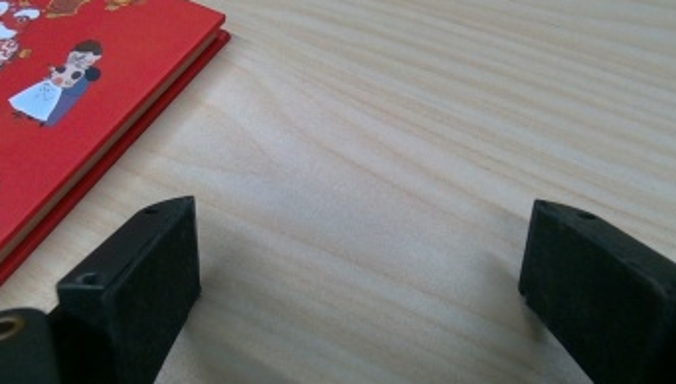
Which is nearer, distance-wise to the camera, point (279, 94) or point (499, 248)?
point (499, 248)

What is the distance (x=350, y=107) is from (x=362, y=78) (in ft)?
0.042

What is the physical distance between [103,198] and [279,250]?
49 millimetres

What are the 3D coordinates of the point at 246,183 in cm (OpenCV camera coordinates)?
(-2.5, -0.2, 11.4)

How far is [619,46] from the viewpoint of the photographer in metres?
0.147

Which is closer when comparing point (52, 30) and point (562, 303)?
point (562, 303)

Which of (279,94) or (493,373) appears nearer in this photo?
(493,373)

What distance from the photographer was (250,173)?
116mm

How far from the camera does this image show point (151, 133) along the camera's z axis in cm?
12.1

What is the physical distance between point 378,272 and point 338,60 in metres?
0.071

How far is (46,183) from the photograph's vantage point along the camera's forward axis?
0.098 meters

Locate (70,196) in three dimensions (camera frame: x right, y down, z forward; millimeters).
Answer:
(-69, 1, 107)

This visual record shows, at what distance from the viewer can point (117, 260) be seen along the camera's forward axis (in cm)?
6.1

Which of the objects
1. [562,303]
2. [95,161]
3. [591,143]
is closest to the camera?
[562,303]

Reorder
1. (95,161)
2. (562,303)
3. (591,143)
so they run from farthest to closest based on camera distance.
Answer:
(591,143) → (95,161) → (562,303)

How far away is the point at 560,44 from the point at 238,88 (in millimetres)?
108

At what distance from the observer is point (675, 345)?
0.062 meters

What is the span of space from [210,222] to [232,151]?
0.073 ft

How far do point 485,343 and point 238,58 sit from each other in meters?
0.108

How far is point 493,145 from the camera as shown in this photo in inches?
4.88

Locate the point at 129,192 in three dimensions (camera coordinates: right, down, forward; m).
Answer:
(-0.055, 0.000, 0.111)

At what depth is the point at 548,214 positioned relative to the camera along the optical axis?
8.3 cm

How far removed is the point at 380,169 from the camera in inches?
4.65
